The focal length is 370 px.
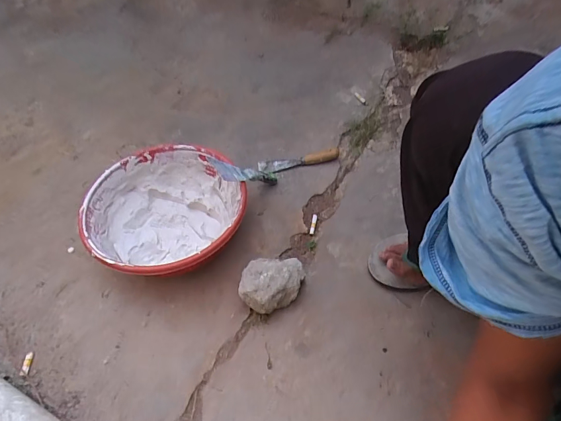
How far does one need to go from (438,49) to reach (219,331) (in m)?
0.978

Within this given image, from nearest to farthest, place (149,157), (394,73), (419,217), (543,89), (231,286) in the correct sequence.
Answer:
(543,89), (419,217), (231,286), (149,157), (394,73)

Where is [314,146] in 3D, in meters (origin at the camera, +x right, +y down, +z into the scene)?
(0.079, -0.146, 0.846)

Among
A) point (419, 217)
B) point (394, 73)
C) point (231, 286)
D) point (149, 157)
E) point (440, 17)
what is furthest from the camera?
point (440, 17)

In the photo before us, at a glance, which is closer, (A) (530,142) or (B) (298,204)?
(A) (530,142)

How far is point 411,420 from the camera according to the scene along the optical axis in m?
0.501

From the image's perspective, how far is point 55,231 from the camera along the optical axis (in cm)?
71.8

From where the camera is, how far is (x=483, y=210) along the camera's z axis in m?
0.235

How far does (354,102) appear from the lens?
0.923 metres

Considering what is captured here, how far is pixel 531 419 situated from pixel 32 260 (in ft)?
2.488

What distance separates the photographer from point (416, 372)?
0.536m

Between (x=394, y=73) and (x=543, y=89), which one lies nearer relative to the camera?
(x=543, y=89)

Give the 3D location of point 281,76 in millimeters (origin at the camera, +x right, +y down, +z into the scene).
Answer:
(4, -385, 1072)

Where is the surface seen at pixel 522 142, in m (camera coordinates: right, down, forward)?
(0.133, -0.037, 0.198)

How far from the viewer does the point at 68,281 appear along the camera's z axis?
0.652m

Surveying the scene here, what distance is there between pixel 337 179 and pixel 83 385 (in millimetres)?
552

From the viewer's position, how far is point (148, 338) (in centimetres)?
58.3

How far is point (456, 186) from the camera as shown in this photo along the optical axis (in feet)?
0.876

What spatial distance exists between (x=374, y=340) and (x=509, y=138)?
44.5cm

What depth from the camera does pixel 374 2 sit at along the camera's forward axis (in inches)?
48.87

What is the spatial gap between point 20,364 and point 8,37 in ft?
3.635

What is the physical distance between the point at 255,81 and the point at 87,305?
2.305 ft

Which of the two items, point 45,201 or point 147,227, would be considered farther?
point 45,201
